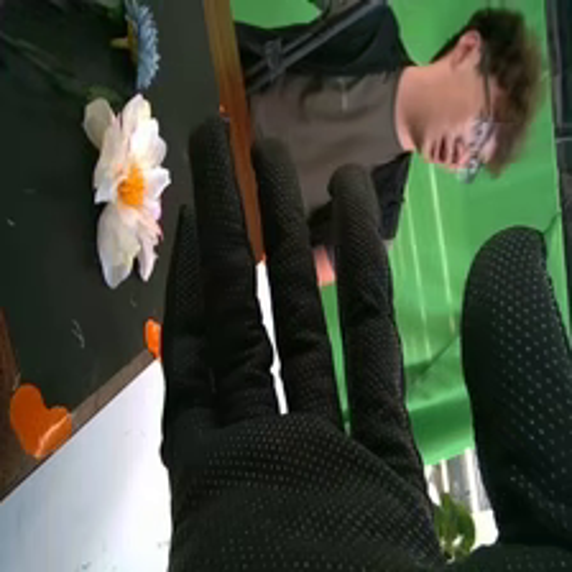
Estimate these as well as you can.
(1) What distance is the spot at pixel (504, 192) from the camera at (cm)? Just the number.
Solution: 134.2
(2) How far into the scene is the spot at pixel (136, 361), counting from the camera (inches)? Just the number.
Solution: 7.6
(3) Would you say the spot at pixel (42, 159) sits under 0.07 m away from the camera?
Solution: No.
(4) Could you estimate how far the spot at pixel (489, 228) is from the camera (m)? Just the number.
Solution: 1.354
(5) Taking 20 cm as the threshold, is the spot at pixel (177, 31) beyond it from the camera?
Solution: Yes.
